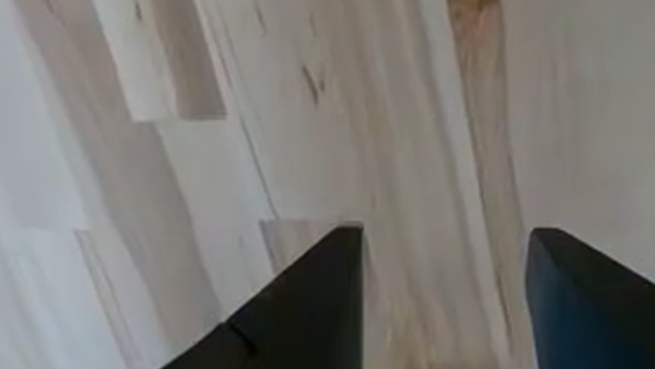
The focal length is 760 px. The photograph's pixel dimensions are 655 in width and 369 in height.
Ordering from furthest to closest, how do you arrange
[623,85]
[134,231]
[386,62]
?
[134,231] > [386,62] > [623,85]

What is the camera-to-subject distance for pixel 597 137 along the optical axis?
8.07 inches

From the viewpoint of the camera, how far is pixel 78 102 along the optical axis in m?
0.297

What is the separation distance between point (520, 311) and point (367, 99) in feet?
0.273

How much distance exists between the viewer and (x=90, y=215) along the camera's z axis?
322mm

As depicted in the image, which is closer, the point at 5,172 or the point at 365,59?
the point at 365,59

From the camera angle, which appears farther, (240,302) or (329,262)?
(240,302)

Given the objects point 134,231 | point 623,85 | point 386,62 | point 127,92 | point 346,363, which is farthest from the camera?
point 134,231

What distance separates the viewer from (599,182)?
0.689 feet

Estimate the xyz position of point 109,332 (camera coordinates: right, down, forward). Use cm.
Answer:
(-9.6, 6.5, 35.2)

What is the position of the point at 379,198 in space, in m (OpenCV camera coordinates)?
(0.017, 0.004, 0.249)

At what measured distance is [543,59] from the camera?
20.3 cm

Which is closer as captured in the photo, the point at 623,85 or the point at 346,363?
the point at 346,363

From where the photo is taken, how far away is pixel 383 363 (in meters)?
0.280

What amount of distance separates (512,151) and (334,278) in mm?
144

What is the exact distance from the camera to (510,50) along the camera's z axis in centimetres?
20.6

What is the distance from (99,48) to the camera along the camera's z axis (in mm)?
280

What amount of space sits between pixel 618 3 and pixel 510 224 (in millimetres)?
75

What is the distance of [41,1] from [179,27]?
0.205 ft

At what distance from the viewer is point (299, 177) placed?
26.1 centimetres

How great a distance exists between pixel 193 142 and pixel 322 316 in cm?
20.9

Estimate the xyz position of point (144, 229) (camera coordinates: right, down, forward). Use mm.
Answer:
(-72, 17, 310)

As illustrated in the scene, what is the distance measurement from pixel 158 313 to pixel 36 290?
0.072 metres
